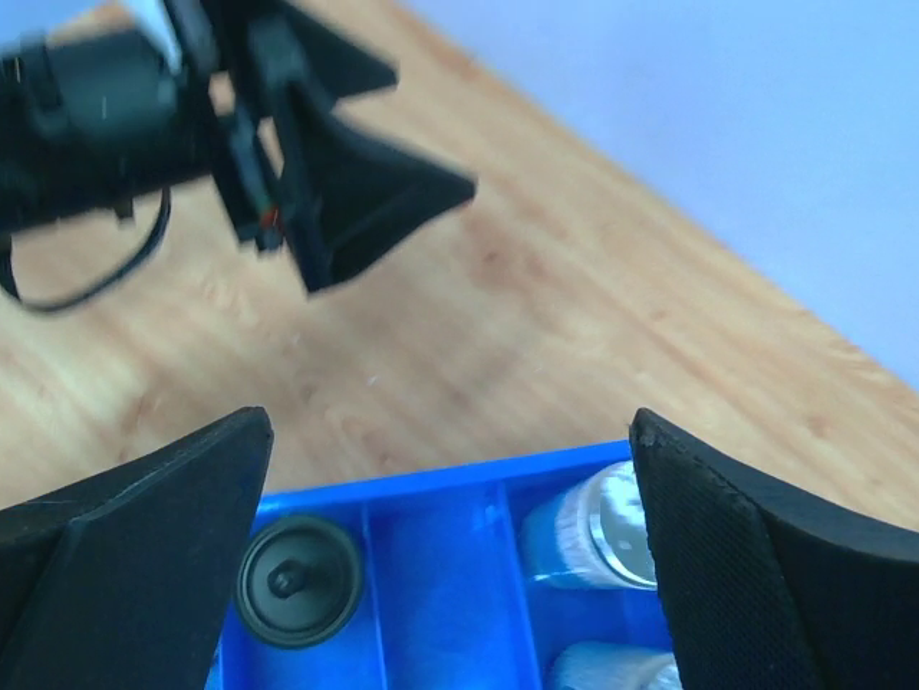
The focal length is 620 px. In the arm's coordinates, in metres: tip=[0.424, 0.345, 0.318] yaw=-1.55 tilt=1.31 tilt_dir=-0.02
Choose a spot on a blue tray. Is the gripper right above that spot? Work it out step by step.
Blue tray: at (458, 626)
Where the gripper would land: (401, 554)
Offset right in the image ≈ 0.038 m
Offset up in the image ≈ -0.044 m
Image right, in the arm's axes = (cos(yaw), sin(yaw)) = (cos(-1.55), sin(-1.55)) = (0.021, -1.000)
Image up, in the arm's axes = (-sin(yaw), cos(yaw)) = (1.000, 0.021)
Move = offset right × image right + offset up × image up = 0.038 × (0.021, -1.000) + (-0.044) × (1.000, 0.021) = (-0.043, -0.039) m
New position = tip + move = (0.424, 0.345) + (-0.043, -0.039) = (0.381, 0.306) m
Length of the move = √((-0.043)² + (-0.039)²) = 0.058 m
Lined up (within 0.02 m)? 0.058 ≥ 0.02, so no
